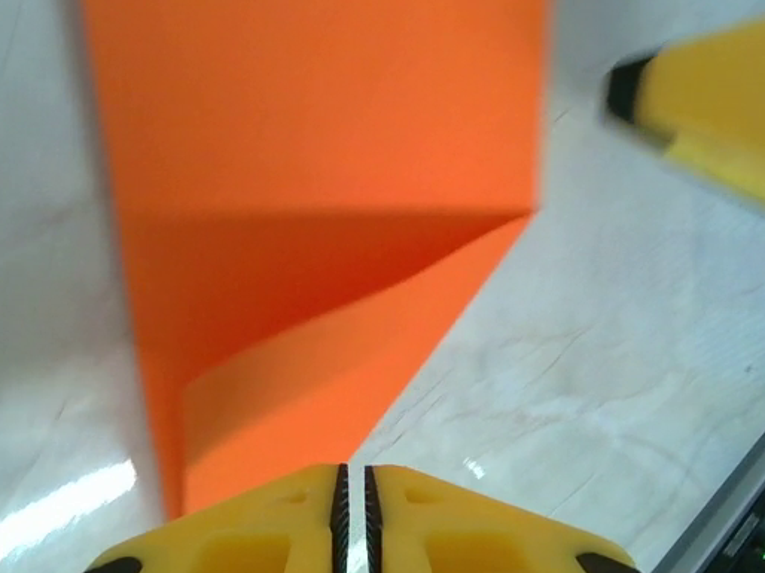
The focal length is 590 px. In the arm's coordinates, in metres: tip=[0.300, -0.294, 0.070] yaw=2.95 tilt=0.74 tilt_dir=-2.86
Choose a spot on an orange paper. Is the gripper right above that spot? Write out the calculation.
Orange paper: at (319, 81)
Spot straight below the gripper: (205, 400)
Gap right in the image ~ 0.031 m
Gap up in the image ~ 0.074 m
Image right, in the arm's axes = (cos(yaw), sin(yaw)) = (cos(2.95), sin(2.95)) = (-0.982, 0.190)
Image up, in the arm's axes = (-sin(yaw), cos(yaw)) = (-0.190, -0.982)
Move = gap right * image right + gap up * image up = 0.031 * (-0.982, 0.190) + 0.074 * (-0.190, -0.982) = (-0.045, -0.067) m
New position = tip + move = (0.300, -0.294) + (-0.045, -0.067) = (0.255, -0.361) m
Length of the move = sqrt((-0.045)**2 + (-0.067)**2) = 0.081 m
Lined up (within 0.02 m)? 0.081 >= 0.02, so no
